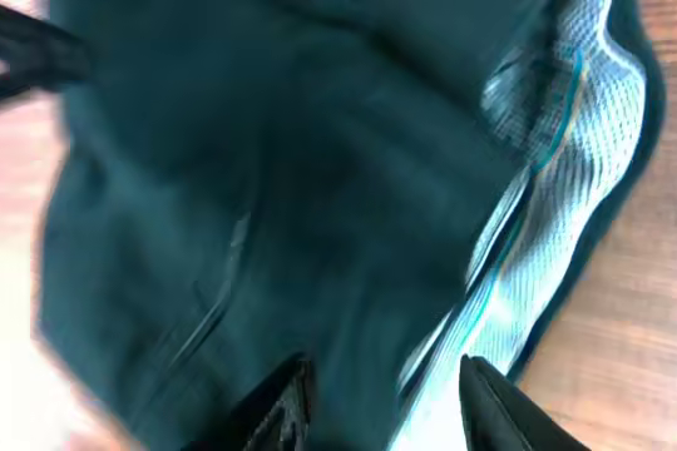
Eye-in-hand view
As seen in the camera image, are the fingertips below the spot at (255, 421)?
no
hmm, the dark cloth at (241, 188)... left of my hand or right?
left
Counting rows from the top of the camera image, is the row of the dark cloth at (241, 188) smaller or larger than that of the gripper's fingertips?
smaller
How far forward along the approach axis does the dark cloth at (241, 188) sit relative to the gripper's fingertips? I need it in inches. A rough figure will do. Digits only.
5
